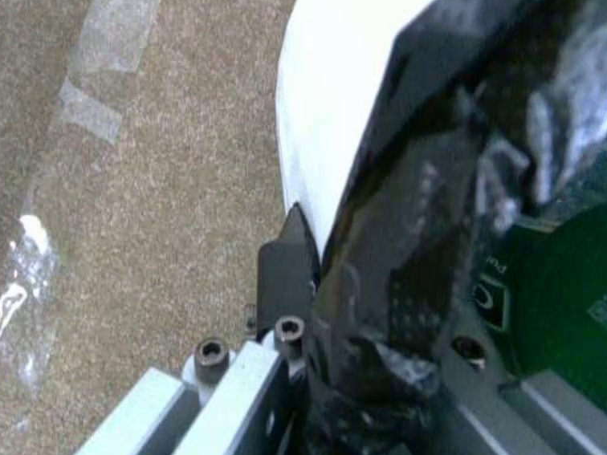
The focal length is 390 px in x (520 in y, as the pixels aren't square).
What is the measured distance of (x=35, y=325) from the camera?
28.3 centimetres

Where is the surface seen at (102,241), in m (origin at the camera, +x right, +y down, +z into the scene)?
(-0.164, 0.008, 0.303)

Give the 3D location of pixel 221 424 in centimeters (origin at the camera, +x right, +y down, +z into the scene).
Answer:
(-1.5, 2.7, 6.9)

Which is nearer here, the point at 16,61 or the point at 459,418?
the point at 459,418

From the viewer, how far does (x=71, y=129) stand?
0.983 ft

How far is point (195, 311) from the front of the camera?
1.065 feet

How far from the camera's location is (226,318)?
33.3cm

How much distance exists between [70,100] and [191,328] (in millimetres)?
171

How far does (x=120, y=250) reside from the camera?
0.307m

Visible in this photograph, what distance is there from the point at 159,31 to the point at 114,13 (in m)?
0.038

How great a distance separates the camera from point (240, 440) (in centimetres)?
6.8

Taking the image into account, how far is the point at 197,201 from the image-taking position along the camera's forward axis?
13.00 inches

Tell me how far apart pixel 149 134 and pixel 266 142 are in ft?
0.334

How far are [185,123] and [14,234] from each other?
0.148m

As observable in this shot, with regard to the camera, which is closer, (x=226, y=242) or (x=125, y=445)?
(x=125, y=445)

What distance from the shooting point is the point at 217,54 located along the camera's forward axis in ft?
1.124

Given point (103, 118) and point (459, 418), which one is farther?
point (103, 118)
